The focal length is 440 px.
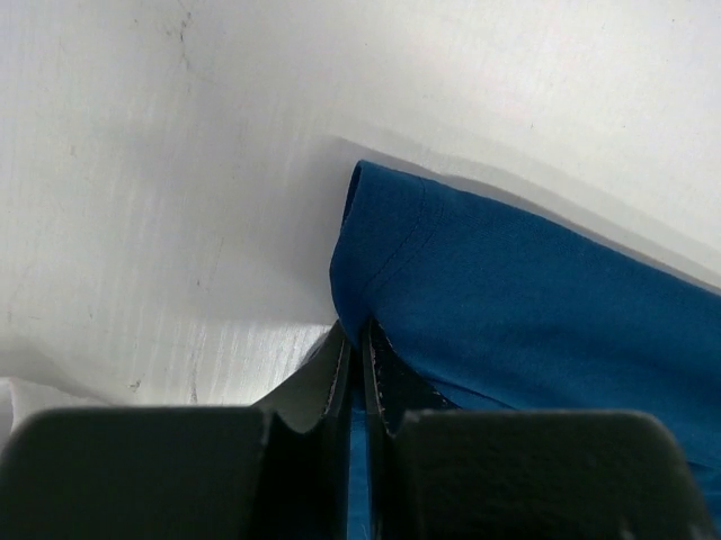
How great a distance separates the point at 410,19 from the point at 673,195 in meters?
0.116

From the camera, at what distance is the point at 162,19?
122 mm

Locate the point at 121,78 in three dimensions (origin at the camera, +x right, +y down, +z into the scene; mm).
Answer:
(-70, -58, 126)

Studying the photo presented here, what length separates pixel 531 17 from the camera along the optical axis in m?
0.135

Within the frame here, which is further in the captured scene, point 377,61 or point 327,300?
point 327,300

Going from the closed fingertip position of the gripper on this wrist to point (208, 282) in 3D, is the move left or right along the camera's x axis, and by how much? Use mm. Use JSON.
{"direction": "left", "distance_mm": 51}

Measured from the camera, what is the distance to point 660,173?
0.159 m

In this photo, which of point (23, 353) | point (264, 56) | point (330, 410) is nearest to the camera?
point (330, 410)

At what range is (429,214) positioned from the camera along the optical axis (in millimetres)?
144

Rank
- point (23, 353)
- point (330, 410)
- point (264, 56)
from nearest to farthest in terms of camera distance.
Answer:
point (330, 410) < point (264, 56) < point (23, 353)

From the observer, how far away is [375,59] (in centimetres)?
13.3

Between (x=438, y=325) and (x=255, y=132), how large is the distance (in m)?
0.088

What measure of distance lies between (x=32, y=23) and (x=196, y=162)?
55 millimetres

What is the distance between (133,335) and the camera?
15.3 cm

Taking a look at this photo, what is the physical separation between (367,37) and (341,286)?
7.7cm

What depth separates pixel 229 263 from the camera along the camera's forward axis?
0.488 feet

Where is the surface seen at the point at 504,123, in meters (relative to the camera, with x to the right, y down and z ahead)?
(0.047, -0.052, 0.145)

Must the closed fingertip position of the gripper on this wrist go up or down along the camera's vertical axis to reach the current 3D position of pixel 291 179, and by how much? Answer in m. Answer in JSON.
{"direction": "up", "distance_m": 0.050}

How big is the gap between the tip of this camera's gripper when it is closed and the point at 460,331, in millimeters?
36

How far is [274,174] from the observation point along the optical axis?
0.141 meters

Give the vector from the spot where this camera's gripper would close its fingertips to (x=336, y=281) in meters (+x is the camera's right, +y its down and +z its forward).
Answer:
(-0.007, -0.017, 0.000)

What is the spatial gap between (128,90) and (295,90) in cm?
4.8

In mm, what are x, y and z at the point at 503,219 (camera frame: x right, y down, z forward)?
(47, -20, 148)

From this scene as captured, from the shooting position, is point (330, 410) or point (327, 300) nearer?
point (330, 410)

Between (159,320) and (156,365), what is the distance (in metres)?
0.018

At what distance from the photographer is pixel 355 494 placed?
0.177 meters

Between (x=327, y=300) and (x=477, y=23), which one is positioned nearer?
(x=477, y=23)
